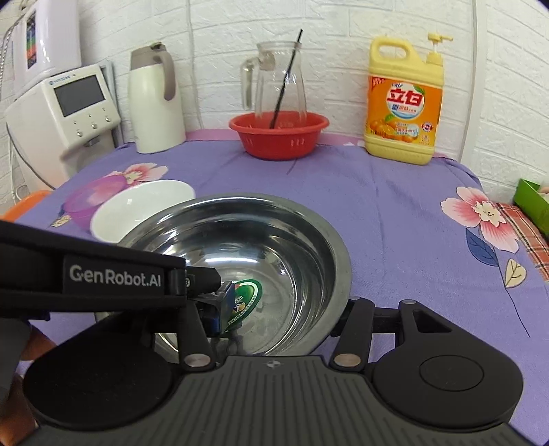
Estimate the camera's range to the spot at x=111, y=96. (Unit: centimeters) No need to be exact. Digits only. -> 58
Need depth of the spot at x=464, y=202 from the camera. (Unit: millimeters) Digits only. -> 304
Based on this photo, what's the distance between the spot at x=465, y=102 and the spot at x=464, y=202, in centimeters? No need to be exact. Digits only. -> 29
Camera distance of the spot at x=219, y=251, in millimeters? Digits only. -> 168
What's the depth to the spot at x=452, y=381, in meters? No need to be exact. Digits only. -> 0.04
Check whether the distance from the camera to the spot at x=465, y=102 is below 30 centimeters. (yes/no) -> No.
